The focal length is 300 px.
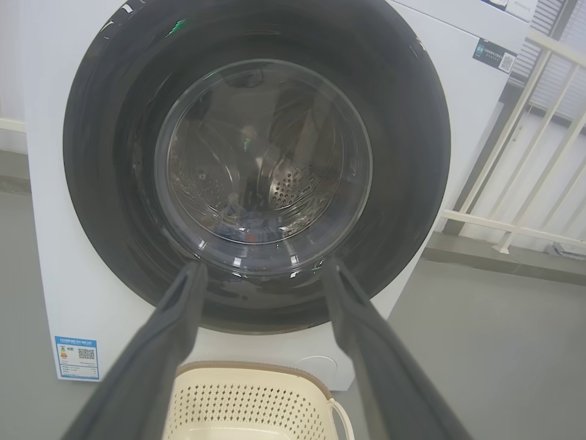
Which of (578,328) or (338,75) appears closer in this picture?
(338,75)

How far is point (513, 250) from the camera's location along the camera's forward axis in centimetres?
159.2

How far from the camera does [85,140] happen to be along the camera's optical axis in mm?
327

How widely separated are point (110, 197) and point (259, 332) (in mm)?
299

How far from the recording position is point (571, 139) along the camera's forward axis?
134.7 centimetres

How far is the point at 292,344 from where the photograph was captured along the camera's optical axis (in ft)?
1.809

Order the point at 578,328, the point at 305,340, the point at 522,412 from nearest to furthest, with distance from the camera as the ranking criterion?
the point at 305,340
the point at 522,412
the point at 578,328

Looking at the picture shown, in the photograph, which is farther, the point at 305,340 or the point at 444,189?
the point at 305,340

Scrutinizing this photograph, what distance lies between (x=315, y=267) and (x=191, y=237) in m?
0.201

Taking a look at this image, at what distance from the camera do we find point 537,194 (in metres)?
1.485

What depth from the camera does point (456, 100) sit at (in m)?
0.392

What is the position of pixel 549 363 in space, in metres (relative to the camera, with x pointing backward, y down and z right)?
(-1.015, 0.497, 0.886)

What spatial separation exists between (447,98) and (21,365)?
2.738ft

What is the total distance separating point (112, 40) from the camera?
0.953 ft

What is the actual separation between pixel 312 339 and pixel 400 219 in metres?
0.281

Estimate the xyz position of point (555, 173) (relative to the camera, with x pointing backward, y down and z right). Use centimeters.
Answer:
(-144.6, -22.1, 124.1)

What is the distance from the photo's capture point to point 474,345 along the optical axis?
1.015 m

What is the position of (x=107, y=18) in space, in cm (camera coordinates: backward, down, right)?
(-30.1, -21.3, -19.5)

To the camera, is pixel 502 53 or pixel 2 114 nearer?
pixel 502 53

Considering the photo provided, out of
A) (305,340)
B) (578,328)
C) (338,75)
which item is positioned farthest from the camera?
(578,328)

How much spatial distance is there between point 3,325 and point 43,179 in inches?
17.04

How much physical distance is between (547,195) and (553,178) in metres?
0.084

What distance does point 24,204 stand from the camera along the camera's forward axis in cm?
93.5
